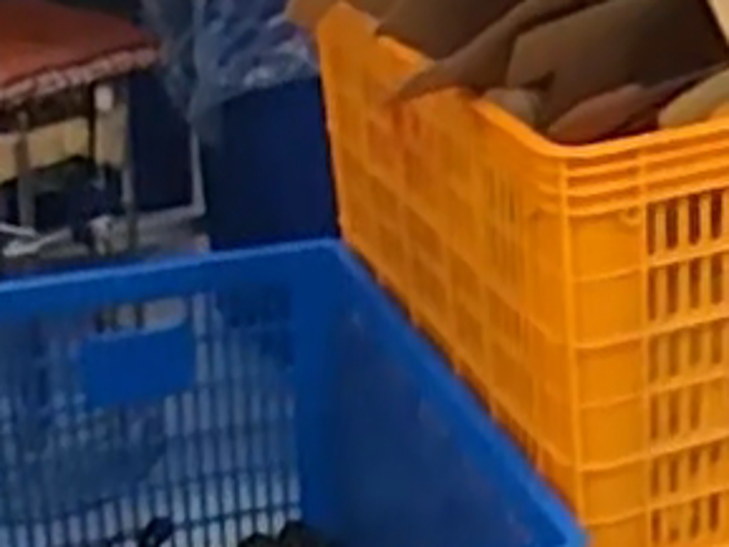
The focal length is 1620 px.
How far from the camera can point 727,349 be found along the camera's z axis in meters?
1.308

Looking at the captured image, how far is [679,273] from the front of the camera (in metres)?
1.264

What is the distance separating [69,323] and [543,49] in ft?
2.548

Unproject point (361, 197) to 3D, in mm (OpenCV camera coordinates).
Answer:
(-2, -81, 1735)

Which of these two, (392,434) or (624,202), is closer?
(624,202)

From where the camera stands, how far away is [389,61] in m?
1.465

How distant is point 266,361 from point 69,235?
0.313 metres

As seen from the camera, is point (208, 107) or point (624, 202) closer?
point (624, 202)

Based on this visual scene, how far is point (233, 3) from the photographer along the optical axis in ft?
6.957

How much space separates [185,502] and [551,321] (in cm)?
72.8

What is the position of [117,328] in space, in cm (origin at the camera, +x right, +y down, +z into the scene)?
(-27.9, 6.3, 185.0)

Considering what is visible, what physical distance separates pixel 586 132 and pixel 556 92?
0.178 metres

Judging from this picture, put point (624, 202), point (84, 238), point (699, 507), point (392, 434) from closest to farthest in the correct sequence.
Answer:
1. point (624, 202)
2. point (699, 507)
3. point (392, 434)
4. point (84, 238)

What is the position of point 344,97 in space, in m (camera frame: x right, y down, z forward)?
(-0.020, -0.179, 1.651)

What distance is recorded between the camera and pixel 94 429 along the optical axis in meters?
1.866

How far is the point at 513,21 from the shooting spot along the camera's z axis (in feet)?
3.950

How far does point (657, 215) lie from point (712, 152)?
0.064m

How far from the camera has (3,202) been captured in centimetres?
189.8

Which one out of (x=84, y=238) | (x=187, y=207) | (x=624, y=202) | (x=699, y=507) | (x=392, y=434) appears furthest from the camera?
(x=187, y=207)

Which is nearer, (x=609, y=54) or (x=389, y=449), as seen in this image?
(x=609, y=54)

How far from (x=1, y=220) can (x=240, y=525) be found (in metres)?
0.445

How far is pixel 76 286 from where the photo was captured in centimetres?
184.8

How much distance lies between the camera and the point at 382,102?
1.551m
